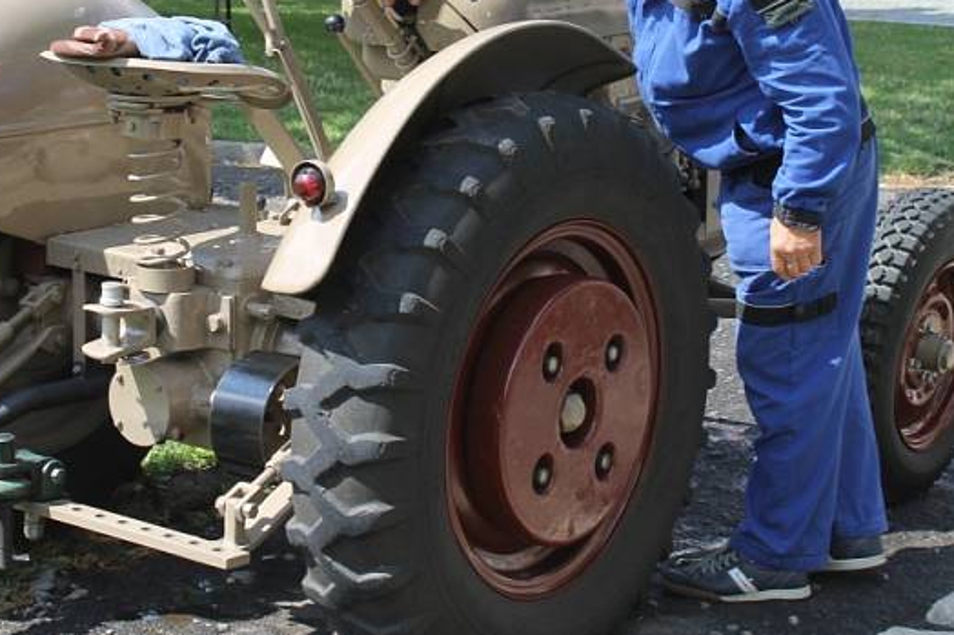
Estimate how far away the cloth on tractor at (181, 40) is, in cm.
387.3
